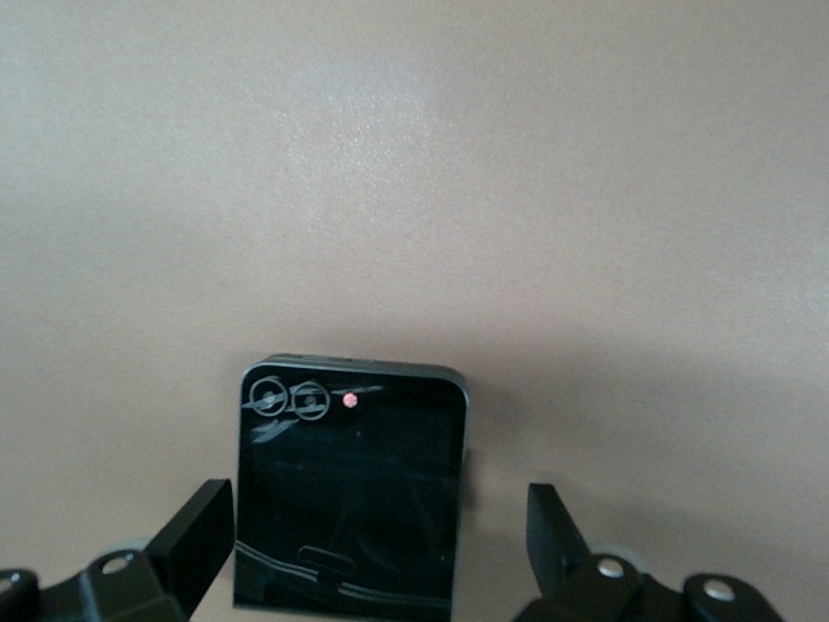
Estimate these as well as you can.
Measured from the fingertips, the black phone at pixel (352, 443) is 0.9 in away.
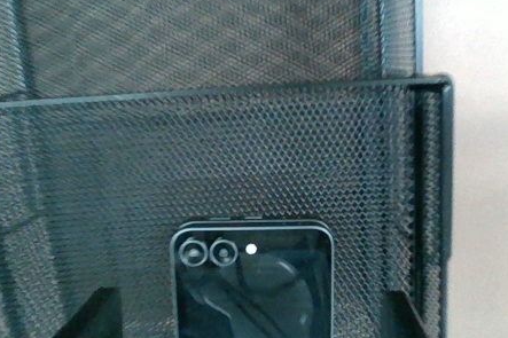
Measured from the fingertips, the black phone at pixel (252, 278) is 1.2 in away.
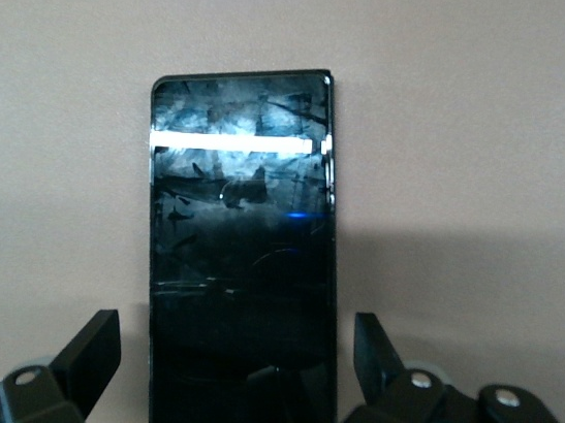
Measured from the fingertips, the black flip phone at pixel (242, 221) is 1.7 in away.
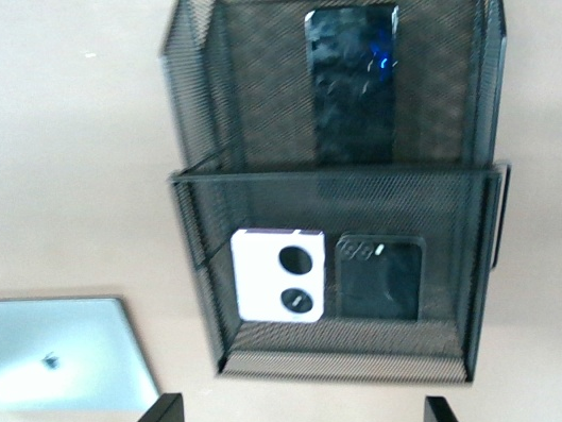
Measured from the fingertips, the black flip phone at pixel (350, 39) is 11.4 in away.
